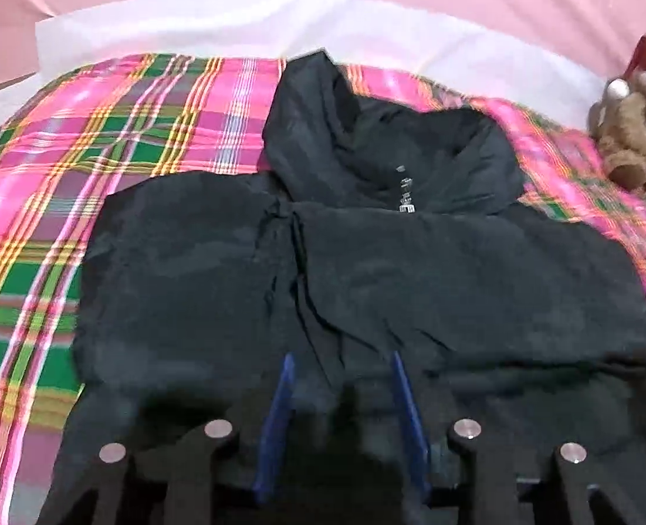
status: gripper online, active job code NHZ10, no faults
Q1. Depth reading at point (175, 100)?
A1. Depth: 456 millimeters.

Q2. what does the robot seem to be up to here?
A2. it looks like it's getting ready to handle or fold a piece of clothing laid out on a bed.

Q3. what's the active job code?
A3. NHZ10

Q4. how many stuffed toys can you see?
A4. just one, partly in view

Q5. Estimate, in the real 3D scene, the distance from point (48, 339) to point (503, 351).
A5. I get 298 millimeters.

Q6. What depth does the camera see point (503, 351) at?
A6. Somewhere near 180 millimeters.

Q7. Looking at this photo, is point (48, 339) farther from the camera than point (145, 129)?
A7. no

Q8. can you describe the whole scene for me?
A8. a black garment with a high collar and a zipper pull is spread out on a colorful plaid cloth, with white and pink fabric behind it. part of a brown plush toy shows at the right edge. dark gripper parts with blue fingertips reach in from the bottom.

